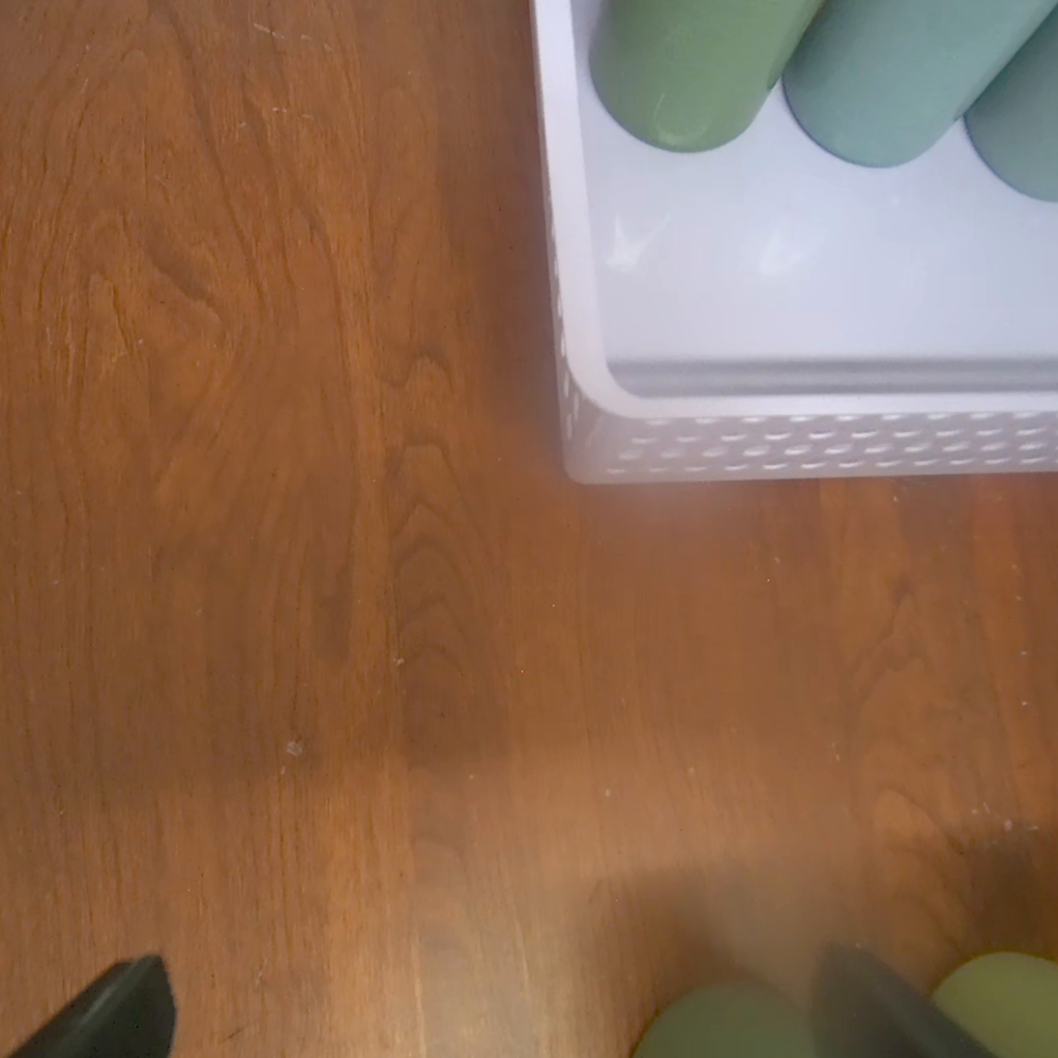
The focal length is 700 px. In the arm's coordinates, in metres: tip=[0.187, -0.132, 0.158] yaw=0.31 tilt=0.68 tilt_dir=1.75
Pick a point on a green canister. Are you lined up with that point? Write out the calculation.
Green canister: at (709, 10)
Going straight down, the gripper lands at: (455, 827)
Offset right in the picture ≈ 0.082 m
Offset up in the picture ≈ 0.256 m
Picture right, in the arm's axes = (cos(yaw), sin(yaw)) = (cos(0.31), sin(0.31)) = (0.952, 0.305)
Picture up, in the arm's axes = (-sin(yaw), cos(yaw)) = (-0.305, 0.952)
Move = offset right × picture right + offset up × picture up = 0.082 × (0.952, 0.305) + 0.256 × (-0.305, 0.952) = (0.000, 0.269) m
Target = tip + move = (0.187, -0.132) + (0.000, 0.269) = (0.187, 0.137) m
Length of the move = √(0.000² + 0.269²) = 0.269 m
Lined up (within 0.02 m)? 0.269 ≥ 0.02, so no
